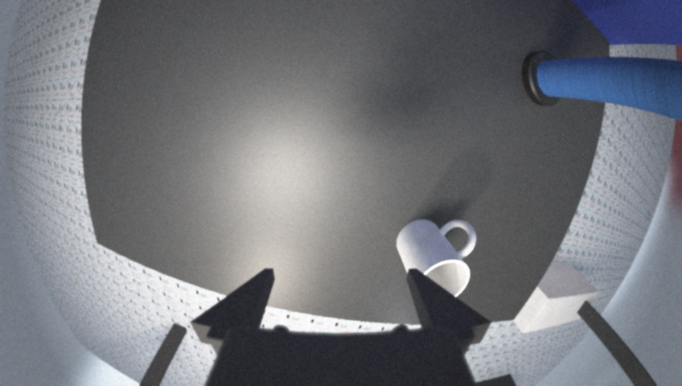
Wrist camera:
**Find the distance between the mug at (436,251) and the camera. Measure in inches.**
Close to 10.5 inches.

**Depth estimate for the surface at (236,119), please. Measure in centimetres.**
29.1 centimetres from the camera.

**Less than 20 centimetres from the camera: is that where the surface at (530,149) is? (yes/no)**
no

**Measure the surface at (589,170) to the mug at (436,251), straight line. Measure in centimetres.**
Roughly 43.3 centimetres.

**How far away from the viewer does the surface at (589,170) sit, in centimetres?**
32.3 centimetres from the camera.

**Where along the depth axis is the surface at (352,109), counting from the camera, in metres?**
It's about 0.291 metres away.

